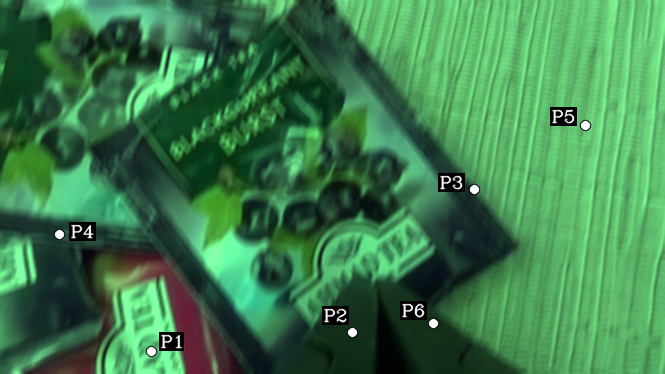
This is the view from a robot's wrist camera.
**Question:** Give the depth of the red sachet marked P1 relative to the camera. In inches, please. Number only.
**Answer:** 4.1

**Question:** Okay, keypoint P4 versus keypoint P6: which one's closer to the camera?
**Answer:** keypoint P6

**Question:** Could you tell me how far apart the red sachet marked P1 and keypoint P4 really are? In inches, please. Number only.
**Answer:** 1.3

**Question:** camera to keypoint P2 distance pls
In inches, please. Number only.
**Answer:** 3.0

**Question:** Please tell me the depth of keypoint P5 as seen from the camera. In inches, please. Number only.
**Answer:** 4.6

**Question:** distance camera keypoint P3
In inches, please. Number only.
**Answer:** 4.4

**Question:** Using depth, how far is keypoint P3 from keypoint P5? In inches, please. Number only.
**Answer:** 1.2

